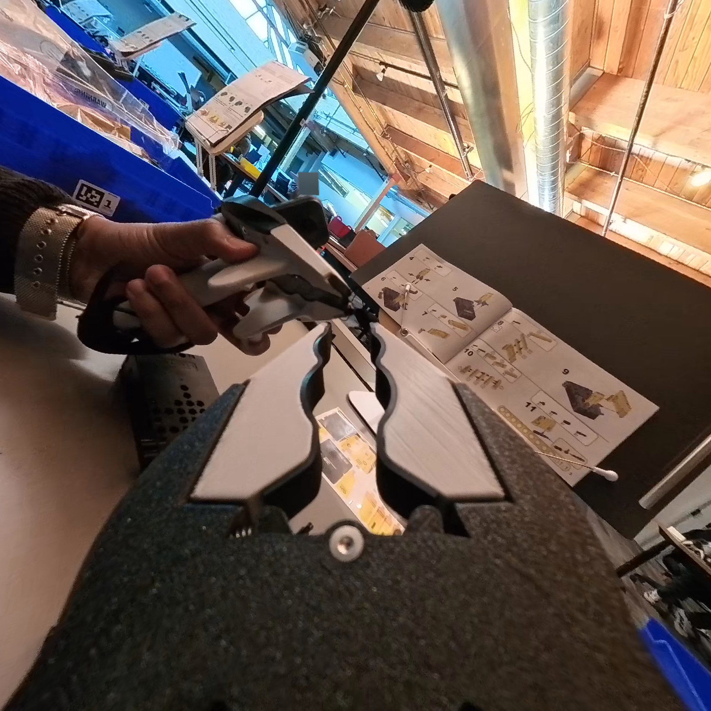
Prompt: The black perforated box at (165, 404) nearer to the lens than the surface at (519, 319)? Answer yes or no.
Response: yes

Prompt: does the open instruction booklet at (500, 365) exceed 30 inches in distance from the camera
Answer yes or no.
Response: no

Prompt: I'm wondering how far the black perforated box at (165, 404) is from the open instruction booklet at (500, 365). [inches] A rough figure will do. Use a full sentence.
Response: Measured point to point, the open instruction booklet at (500, 365) and the black perforated box at (165, 404) are 14 inches apart.

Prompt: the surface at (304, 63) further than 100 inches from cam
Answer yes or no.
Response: yes

